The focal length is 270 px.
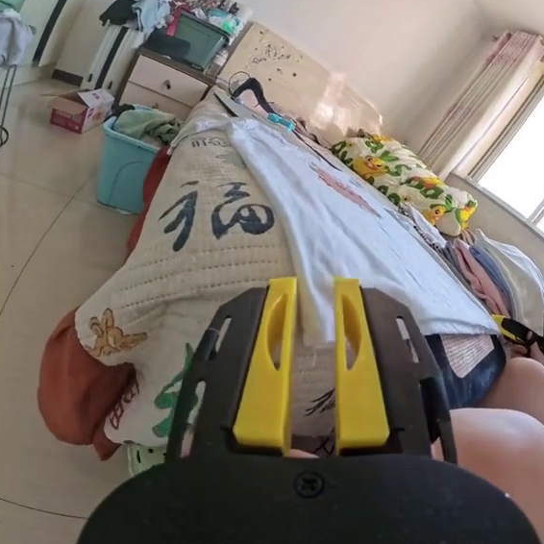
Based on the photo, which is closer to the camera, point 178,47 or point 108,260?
point 108,260

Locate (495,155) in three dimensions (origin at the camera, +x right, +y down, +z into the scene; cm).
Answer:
(227.6, -124.6, 200.4)

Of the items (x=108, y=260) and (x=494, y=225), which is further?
(x=494, y=225)

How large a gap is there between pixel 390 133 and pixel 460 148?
0.983 metres

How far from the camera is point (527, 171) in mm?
1709

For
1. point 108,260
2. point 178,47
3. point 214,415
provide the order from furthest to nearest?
point 178,47
point 108,260
point 214,415

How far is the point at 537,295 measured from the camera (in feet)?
2.016

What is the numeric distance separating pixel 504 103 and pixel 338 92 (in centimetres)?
176.2

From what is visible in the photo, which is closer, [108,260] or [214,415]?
[214,415]

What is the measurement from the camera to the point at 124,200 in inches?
38.30

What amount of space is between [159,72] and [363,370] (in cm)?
217.2

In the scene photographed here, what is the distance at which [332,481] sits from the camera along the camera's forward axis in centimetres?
4.5

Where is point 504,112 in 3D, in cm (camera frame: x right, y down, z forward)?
(230.8, -167.6, 178.1)

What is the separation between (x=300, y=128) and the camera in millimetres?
2100

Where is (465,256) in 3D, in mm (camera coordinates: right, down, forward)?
(709, -60, 823)

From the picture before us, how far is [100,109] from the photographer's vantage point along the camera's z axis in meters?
1.346

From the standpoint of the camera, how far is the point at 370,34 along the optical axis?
6.474 feet

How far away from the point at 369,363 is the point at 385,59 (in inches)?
130.99

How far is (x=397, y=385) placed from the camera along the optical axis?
0.067m

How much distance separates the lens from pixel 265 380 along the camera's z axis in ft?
0.248

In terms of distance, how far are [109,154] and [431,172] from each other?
220.2cm

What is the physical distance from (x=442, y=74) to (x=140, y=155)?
3.467m

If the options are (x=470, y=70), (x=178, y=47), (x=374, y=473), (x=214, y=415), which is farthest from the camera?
(x=470, y=70)
